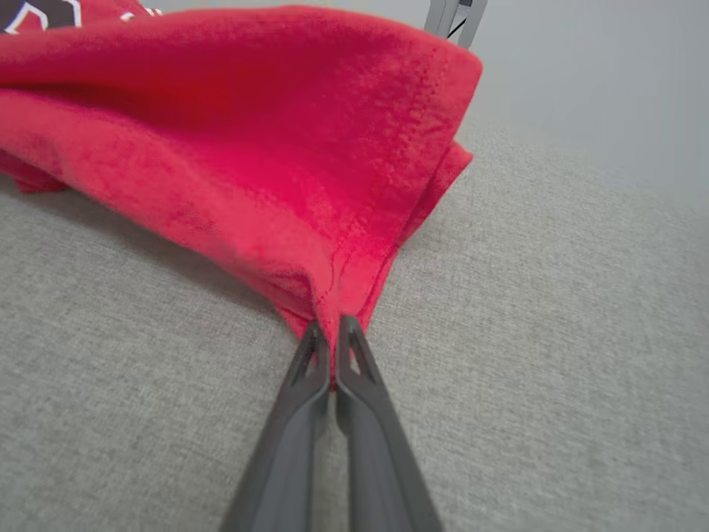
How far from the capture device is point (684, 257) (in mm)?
192

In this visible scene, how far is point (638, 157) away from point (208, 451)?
680 mm

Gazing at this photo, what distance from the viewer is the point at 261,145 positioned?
132mm

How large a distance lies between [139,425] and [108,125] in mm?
93

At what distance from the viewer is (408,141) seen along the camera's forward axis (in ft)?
0.41

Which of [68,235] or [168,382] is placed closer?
[168,382]

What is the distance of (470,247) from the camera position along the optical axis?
15.5 cm

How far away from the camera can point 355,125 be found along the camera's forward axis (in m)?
0.13

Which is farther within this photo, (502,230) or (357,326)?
(502,230)

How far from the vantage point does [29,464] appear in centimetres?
7.4

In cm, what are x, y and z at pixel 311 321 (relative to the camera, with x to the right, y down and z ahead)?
(-1.2, 1.6, 10.0)

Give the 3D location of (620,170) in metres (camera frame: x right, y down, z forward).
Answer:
(0.178, -0.064, 0.259)

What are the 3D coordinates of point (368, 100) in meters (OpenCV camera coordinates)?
(0.004, -0.053, 0.123)

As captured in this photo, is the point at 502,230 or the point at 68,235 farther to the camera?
the point at 502,230

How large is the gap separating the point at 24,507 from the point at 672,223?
0.30 metres

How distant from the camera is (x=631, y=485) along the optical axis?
10.1 cm

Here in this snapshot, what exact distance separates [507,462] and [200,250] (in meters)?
0.11

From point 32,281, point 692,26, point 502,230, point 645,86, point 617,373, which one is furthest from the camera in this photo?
point 645,86

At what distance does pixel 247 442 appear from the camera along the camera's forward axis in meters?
0.09

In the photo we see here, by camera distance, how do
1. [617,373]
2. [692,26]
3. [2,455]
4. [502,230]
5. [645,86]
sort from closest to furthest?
[2,455] → [617,373] → [502,230] → [692,26] → [645,86]

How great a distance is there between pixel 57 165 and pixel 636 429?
201 mm

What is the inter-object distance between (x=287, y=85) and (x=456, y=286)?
0.297ft

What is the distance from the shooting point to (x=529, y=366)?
0.12m
